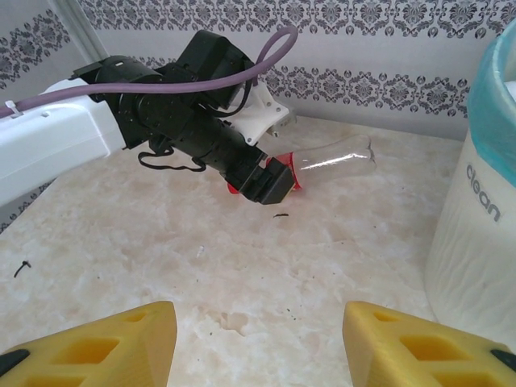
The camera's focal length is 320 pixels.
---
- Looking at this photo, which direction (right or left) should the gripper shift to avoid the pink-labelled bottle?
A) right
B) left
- B)
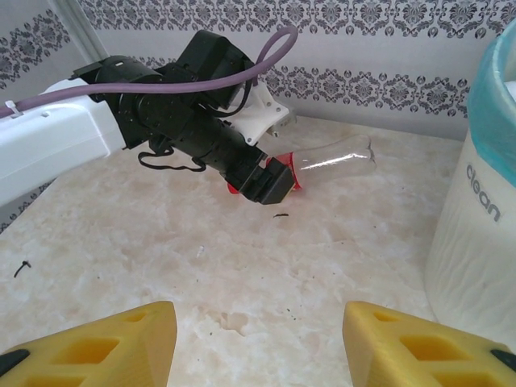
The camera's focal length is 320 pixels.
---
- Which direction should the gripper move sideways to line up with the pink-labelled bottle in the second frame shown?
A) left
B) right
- B)
